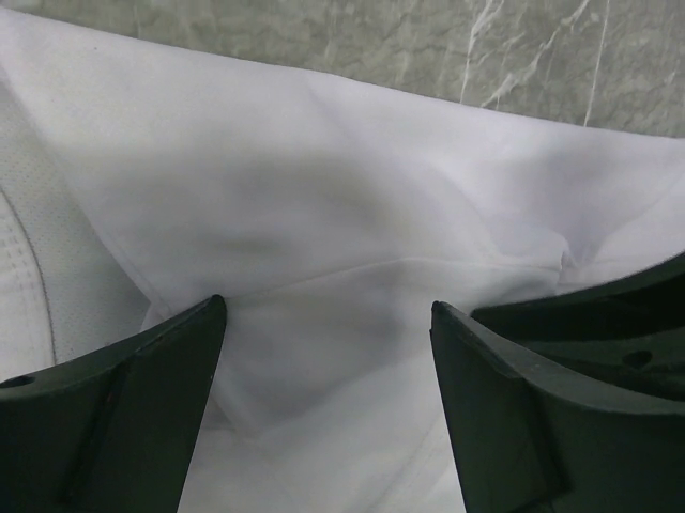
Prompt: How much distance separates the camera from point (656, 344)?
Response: about 13.6 cm

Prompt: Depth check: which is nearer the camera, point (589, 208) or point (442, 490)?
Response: point (442, 490)

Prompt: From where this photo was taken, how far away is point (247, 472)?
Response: about 16.7 cm

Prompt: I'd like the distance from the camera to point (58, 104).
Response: about 12.3 cm

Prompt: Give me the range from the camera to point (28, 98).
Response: about 11.8 cm

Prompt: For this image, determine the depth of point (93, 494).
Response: about 7.6 cm

